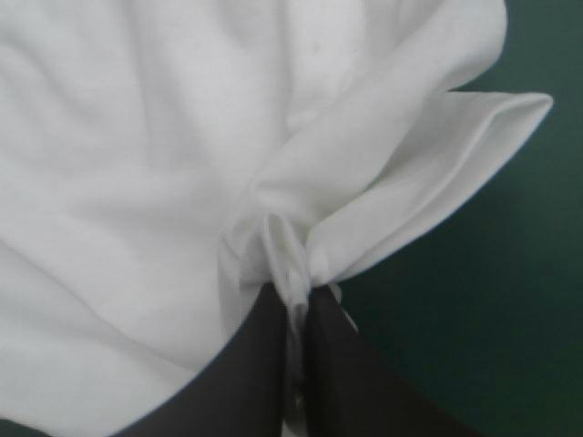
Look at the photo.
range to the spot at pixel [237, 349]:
85 mm.
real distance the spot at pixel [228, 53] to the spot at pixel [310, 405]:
127 mm.
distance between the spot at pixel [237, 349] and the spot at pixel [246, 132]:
106 mm.
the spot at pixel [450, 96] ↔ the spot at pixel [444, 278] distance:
70 mm.
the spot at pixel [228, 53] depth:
172 mm.
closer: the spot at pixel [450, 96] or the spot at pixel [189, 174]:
The spot at pixel [450, 96].
